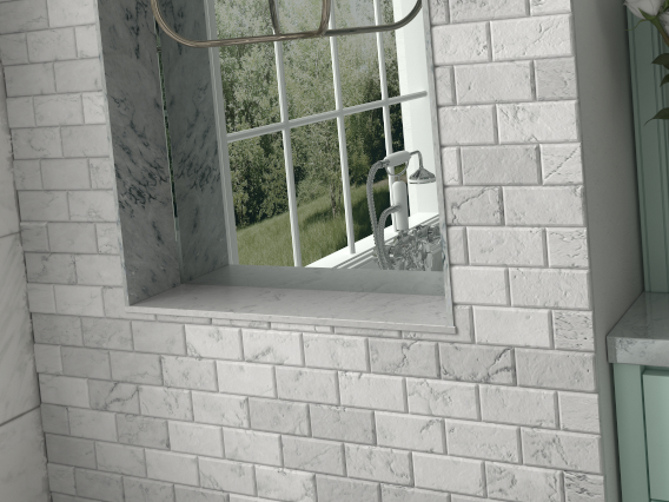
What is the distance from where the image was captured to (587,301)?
169 cm

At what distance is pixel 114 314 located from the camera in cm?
215

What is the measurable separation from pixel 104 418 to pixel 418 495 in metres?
0.71

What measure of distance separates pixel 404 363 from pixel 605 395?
1.10 ft

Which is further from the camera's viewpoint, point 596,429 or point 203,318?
point 203,318

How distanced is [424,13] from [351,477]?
0.85 metres

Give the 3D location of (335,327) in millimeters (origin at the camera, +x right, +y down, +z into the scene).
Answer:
(0, 135, 1911)

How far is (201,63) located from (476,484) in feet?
3.22

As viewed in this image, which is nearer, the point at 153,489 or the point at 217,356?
the point at 217,356

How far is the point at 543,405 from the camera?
176cm

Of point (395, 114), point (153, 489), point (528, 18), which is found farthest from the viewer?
point (153, 489)

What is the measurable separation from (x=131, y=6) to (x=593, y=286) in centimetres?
107

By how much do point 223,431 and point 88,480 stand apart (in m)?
0.39

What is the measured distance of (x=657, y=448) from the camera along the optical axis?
177cm

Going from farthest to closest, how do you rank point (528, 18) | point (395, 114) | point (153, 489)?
point (153, 489) > point (395, 114) > point (528, 18)

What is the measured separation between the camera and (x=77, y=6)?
6.65 feet

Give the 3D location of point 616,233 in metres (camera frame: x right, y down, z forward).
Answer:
(0.49, -0.03, 1.84)

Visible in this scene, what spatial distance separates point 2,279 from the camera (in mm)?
2187

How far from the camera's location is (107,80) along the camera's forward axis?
80.1 inches

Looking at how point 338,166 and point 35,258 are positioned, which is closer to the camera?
point 338,166

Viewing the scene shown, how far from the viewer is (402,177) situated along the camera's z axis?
78.1 inches

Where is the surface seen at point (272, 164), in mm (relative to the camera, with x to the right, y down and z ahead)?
(-125, -176, 2112)

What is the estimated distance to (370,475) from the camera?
1.94m
